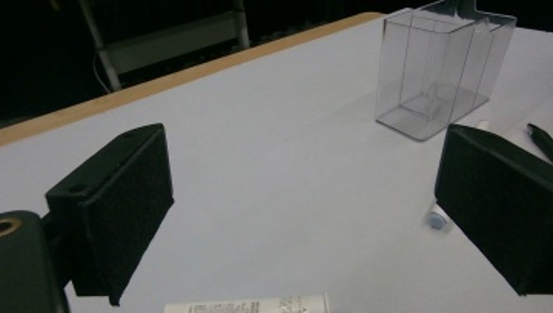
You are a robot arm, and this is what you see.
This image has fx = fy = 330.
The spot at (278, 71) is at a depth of 18.9 inches.
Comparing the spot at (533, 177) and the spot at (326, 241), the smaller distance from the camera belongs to the spot at (533, 177).
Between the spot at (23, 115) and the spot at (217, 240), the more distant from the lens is the spot at (23, 115).
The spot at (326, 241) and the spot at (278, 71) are 12.2 inches apart.
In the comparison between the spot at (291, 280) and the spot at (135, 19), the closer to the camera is the spot at (291, 280).
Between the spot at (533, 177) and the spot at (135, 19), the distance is 82.9 inches.
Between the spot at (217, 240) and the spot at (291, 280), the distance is 2.5 inches.
